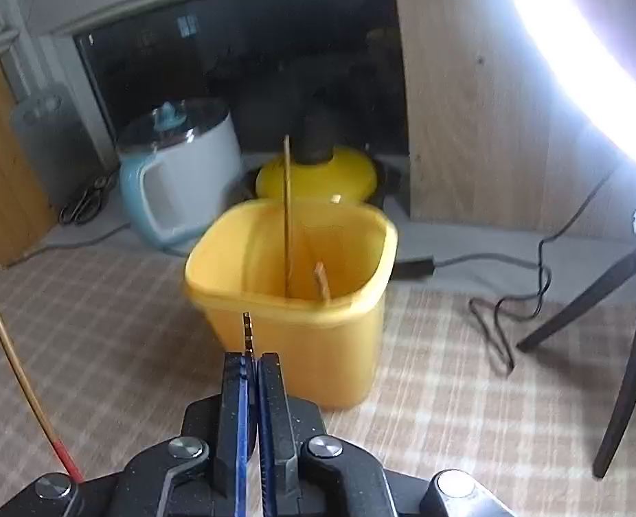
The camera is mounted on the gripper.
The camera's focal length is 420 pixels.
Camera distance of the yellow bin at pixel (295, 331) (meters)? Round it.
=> 0.27 meters.
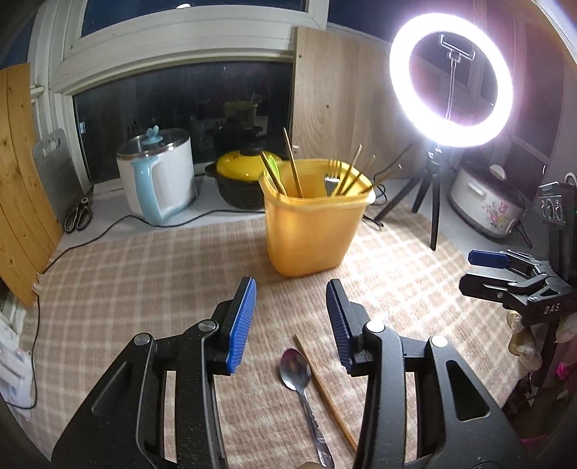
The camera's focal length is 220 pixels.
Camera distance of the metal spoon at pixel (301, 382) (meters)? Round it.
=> 0.20 meters.
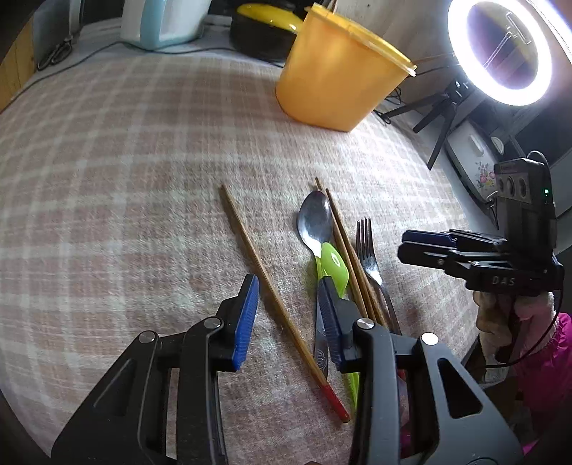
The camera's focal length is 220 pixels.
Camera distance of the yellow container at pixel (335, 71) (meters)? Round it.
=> 0.18 meters.
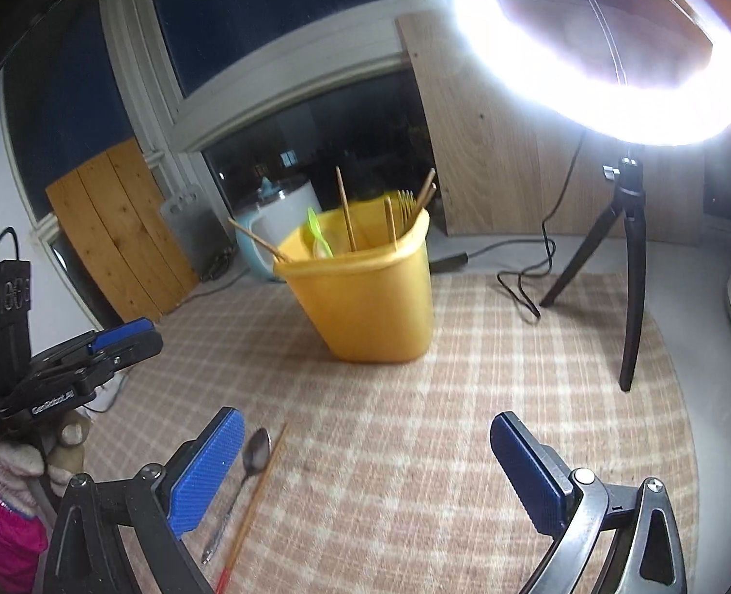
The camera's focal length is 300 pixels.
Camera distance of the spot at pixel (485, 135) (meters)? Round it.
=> 0.40 meters.
